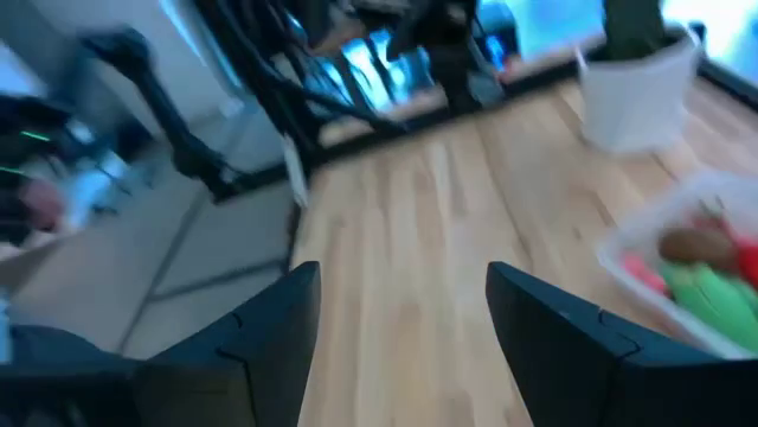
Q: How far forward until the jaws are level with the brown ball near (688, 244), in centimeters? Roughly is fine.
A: 26 cm from the fingertips.
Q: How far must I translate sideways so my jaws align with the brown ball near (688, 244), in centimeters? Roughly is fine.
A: Probably 31 cm right.
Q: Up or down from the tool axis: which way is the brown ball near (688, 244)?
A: It's down in the gripper's frame.
